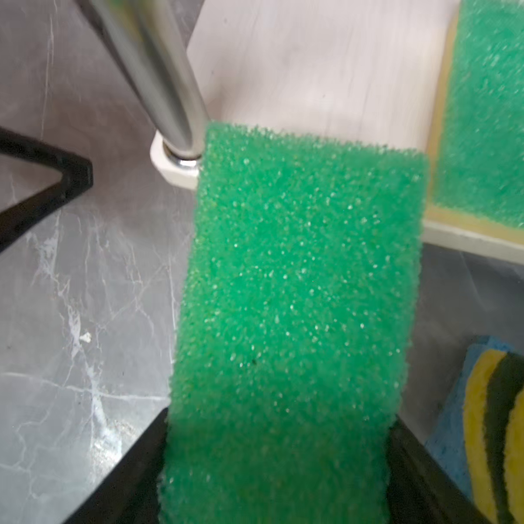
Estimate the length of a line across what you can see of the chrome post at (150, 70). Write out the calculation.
True span ≈ 2.5 cm
Opposite edges: (129, 84), (185, 49)
Span in the image = √((185 - 129)² + (84 - 49)²) = 66 px
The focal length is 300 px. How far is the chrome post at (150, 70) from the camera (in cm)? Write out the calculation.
Distance from the camera = focal length · true span / span in the image = 300 · 2.5 / 66 = 11.4 cm
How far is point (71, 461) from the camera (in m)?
0.18
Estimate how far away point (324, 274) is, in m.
0.08
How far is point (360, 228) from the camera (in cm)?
8.5
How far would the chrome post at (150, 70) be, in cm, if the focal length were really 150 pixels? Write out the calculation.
Distance from the camera = focal length · true span / span in the image = 150 · 2.5 / 66 = 5.7 cm
